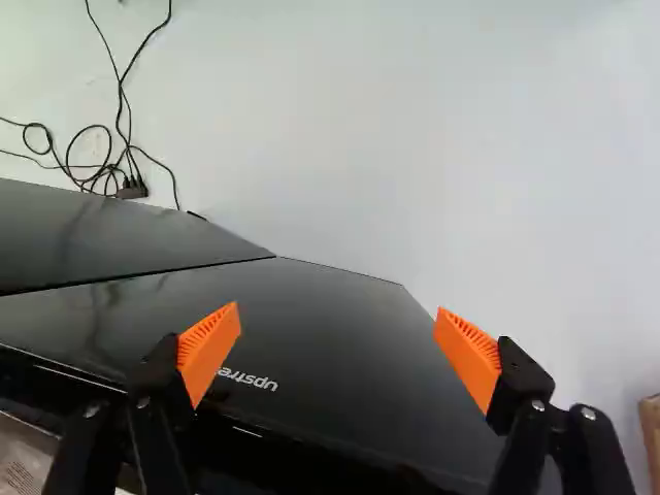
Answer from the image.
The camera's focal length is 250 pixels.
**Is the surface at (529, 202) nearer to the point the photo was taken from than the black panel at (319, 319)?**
No.

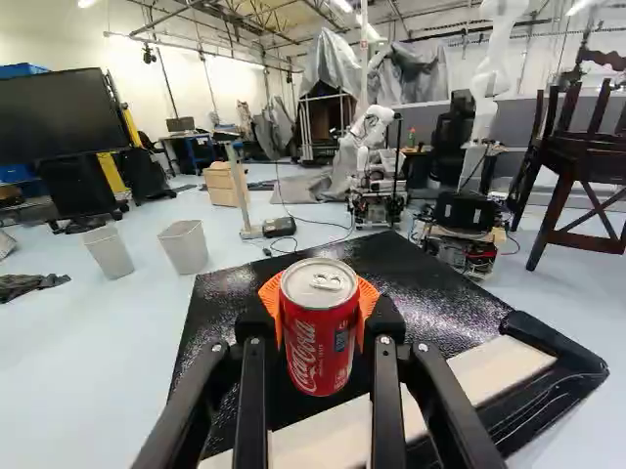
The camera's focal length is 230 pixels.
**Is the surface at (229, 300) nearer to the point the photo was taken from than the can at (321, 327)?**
No.

